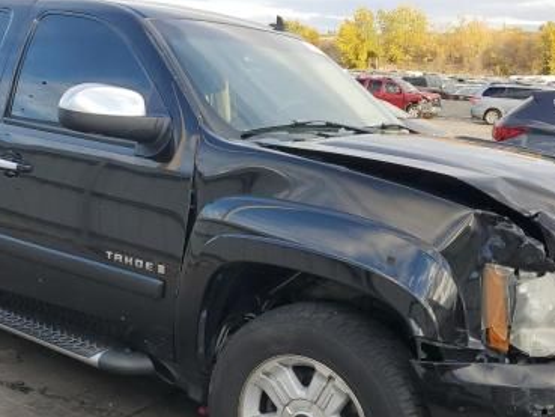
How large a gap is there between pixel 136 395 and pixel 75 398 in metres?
0.30

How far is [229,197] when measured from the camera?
307 cm

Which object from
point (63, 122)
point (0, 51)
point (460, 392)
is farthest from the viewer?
point (0, 51)

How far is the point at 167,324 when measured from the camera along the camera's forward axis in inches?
129

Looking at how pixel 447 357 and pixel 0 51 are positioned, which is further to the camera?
pixel 0 51

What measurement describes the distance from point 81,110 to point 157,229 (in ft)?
1.79

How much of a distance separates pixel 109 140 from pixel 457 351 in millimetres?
1702

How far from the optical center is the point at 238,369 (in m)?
2.96

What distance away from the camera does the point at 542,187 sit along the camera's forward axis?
112 inches

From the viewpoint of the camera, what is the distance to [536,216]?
2619 millimetres

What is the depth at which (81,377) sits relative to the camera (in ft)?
14.2

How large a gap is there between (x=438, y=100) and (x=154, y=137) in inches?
1428

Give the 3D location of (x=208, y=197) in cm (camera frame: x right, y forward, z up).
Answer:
(-26, 314, 4)

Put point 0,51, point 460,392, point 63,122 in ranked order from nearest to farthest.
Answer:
point 460,392
point 63,122
point 0,51

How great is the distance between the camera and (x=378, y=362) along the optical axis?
2.65 m

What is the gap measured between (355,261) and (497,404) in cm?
60

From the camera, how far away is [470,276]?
2564 mm

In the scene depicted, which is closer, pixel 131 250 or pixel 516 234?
pixel 516 234

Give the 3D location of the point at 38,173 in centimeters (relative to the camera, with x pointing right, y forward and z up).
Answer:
(-106, 365, 15)

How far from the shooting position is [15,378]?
4246mm

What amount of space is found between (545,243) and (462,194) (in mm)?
298

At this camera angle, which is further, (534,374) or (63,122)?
(63,122)

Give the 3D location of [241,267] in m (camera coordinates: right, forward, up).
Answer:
(-0.13, 3.05, -0.22)
